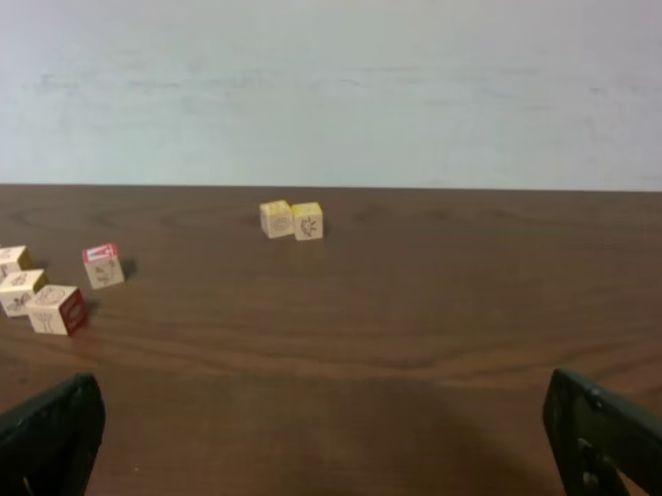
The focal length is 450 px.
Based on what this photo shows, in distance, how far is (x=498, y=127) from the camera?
22.34 inches

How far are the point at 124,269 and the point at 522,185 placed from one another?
0.501m

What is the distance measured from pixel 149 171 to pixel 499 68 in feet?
1.580

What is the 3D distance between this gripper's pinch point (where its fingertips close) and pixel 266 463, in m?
0.196

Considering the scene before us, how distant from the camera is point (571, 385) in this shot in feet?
0.289

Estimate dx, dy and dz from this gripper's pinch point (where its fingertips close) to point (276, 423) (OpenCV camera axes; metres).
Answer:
(-0.032, 0.079, 0.193)

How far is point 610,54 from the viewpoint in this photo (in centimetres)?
51.8

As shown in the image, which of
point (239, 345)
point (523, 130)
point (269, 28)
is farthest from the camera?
point (523, 130)

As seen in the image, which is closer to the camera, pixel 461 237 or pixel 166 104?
pixel 461 237

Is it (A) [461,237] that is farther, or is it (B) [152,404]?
(A) [461,237]

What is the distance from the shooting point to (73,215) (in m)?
0.560

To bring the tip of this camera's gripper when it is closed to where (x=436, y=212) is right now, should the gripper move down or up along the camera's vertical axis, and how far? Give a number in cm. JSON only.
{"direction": "up", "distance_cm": 7.7}

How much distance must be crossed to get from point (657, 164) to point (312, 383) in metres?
0.540

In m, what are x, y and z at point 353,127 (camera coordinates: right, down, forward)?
(0.029, -0.156, 0.579)

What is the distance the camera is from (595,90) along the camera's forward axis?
53.8cm

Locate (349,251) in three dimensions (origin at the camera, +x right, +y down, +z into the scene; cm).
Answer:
(1.9, 0.4, 47.4)

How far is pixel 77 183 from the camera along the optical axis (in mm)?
649

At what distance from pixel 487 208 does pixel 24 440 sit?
55.2 centimetres

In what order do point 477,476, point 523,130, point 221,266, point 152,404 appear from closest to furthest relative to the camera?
1. point 477,476
2. point 152,404
3. point 221,266
4. point 523,130

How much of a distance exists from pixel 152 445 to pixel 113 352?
10.3 centimetres

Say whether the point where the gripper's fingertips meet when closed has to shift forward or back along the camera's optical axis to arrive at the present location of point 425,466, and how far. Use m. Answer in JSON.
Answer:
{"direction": "forward", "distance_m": 0.167}

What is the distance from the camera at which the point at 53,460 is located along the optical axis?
80mm

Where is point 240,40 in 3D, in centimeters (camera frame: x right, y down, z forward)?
(-11.0, -25.2, 53.6)

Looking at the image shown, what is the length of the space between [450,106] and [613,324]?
31.4 centimetres

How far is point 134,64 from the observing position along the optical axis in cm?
55.8

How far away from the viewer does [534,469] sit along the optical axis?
26.1 cm

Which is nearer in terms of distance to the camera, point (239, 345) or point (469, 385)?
point (469, 385)
